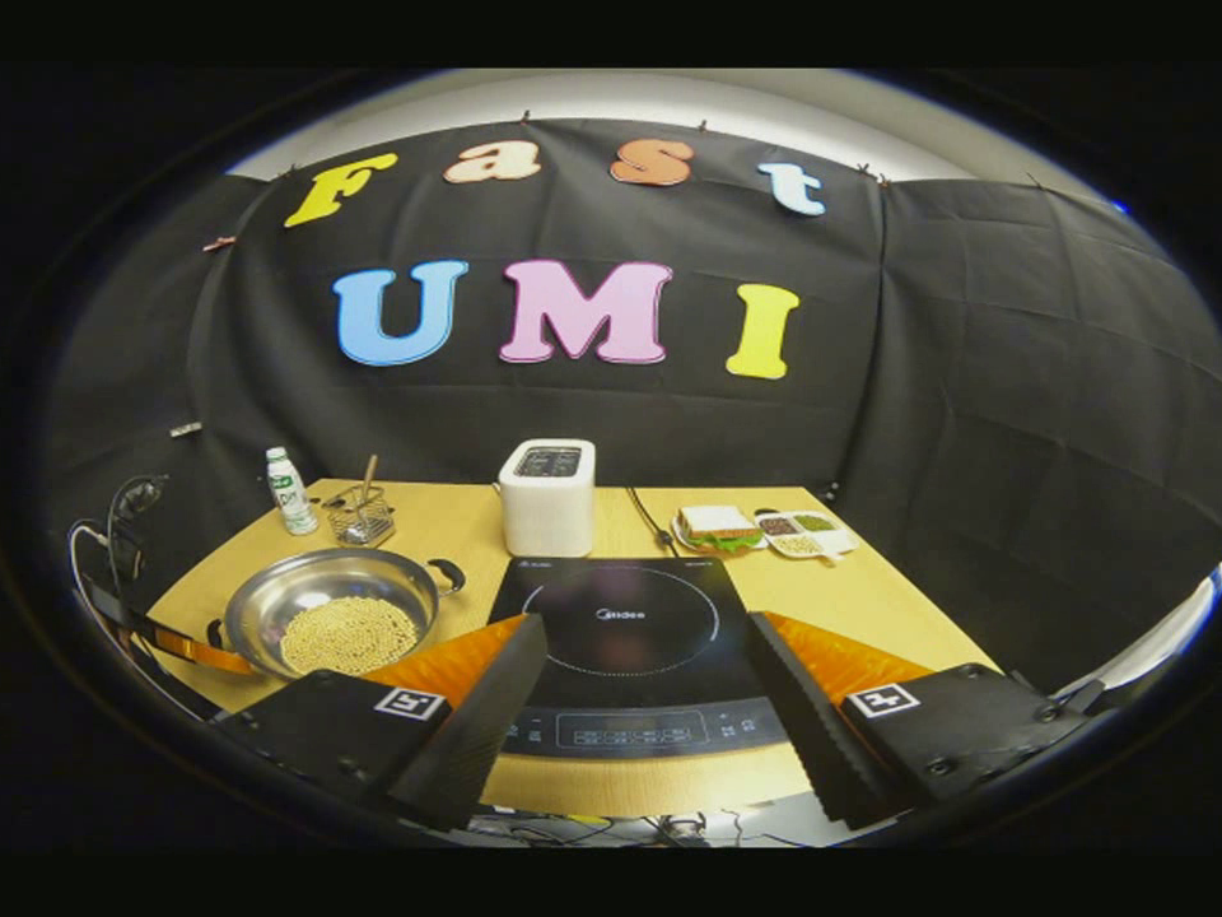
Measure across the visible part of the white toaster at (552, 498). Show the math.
Actual size: about 12.6 cm
Edges: (500, 498), (595, 498)
Size in pixels = 595 - 500 = 95 px
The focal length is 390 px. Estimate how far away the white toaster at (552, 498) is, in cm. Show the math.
Distance = focal length * actual size / size in pixels = 390 * 12.6 / 95 = 51.7 cm
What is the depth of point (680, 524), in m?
0.65
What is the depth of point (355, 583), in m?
0.39
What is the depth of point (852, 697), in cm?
7.0
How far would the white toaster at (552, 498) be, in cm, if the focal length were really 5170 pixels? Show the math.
Distance = focal length * actual size / size in pixels = 5170 * 12.6 / 95 = 685.7 cm
